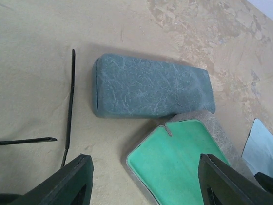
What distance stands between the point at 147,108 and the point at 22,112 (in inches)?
4.65

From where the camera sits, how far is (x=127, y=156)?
211mm

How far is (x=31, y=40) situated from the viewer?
197 mm

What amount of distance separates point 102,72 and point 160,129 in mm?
96

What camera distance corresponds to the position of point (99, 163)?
0.199 meters

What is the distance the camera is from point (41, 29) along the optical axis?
205 millimetres

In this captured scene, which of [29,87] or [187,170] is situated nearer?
[29,87]

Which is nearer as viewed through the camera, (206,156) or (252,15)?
(206,156)

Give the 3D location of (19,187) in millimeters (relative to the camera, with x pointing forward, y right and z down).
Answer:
(163, -98, 71)

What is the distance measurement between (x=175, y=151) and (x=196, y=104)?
0.212 feet

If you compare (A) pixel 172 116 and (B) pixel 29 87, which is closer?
(B) pixel 29 87

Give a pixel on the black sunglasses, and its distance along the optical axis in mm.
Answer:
(70,106), 197 mm

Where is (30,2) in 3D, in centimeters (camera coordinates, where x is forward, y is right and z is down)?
(20.6, -11.5, -10.8)

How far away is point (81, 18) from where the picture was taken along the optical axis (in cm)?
23.1

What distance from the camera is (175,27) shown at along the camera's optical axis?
0.312 m

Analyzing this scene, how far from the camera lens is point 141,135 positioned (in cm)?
23.0

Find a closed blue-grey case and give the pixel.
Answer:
(152, 87)

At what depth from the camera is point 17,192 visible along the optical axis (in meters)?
0.162

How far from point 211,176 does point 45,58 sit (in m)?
0.190
